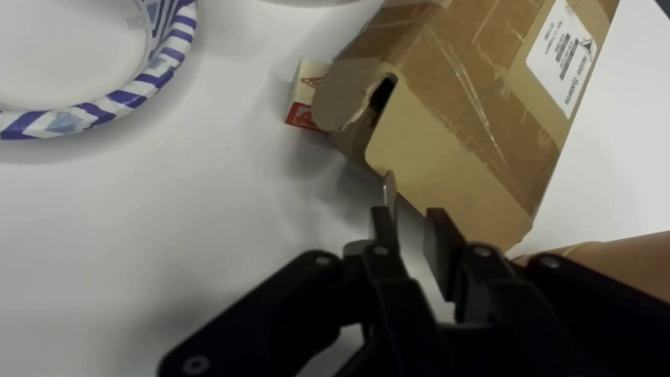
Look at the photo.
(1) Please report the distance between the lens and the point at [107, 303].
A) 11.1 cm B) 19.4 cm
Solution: B
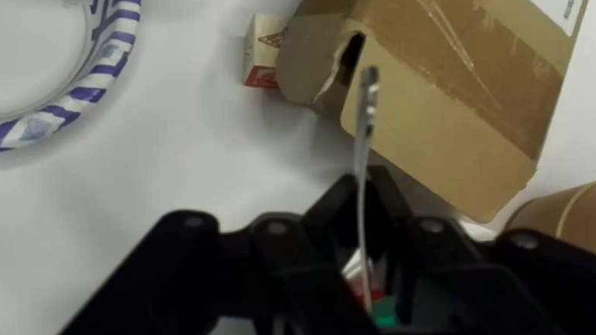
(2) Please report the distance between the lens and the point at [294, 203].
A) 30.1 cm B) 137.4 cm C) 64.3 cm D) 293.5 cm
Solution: A
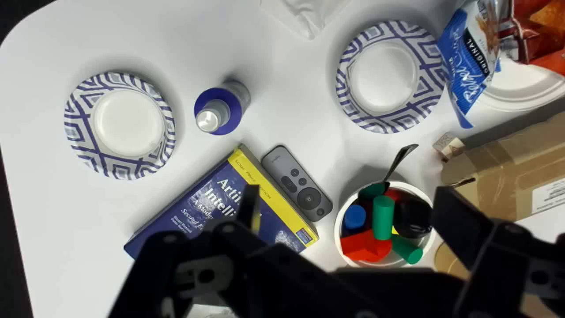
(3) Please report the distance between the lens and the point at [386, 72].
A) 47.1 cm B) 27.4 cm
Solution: A
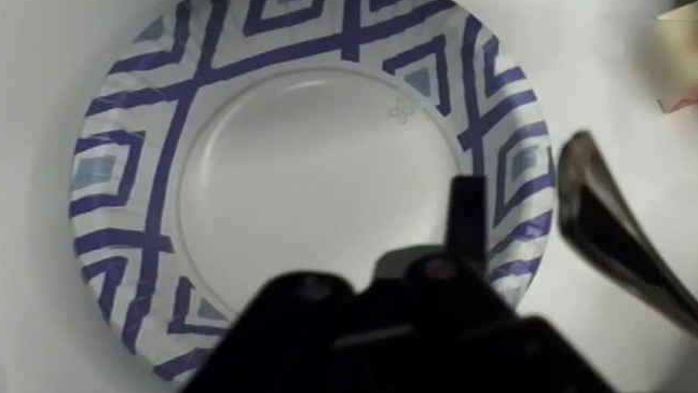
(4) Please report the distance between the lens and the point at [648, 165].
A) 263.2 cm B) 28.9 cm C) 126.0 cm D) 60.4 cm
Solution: B
